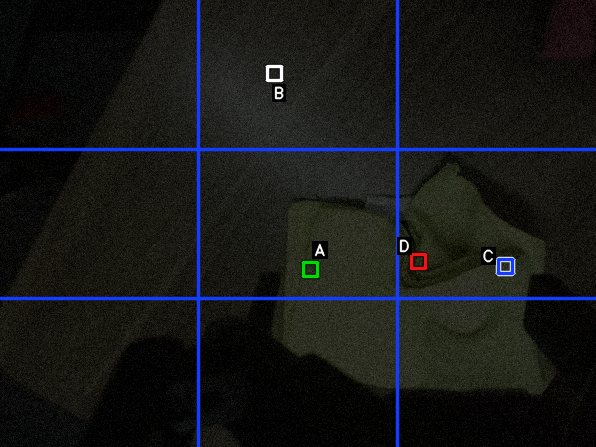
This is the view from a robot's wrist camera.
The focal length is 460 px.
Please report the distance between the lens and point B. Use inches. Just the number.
12.1
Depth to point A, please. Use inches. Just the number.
14.0
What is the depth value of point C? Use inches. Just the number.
11.1
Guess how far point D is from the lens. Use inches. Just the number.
12.2
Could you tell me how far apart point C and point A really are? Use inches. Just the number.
5.6
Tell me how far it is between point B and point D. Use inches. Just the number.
6.3
